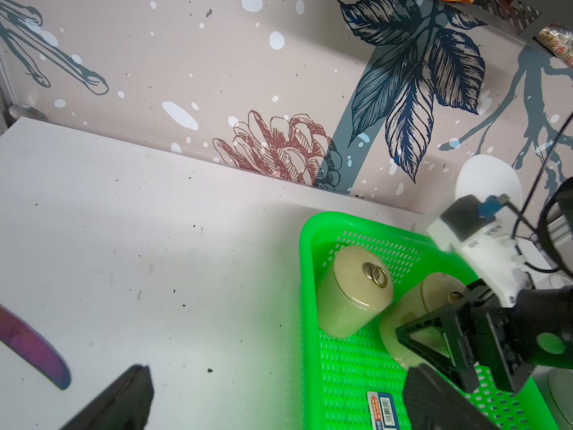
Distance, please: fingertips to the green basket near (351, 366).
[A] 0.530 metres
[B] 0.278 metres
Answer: B
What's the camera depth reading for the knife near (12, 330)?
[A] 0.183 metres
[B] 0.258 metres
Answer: B
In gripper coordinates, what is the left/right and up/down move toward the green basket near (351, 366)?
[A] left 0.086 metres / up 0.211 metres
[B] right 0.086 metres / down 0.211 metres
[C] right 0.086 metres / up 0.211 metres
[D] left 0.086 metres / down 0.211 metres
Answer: B
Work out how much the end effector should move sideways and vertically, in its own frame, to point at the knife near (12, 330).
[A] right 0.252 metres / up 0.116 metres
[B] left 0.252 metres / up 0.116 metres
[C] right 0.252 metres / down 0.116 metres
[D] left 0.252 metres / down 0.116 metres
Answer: D
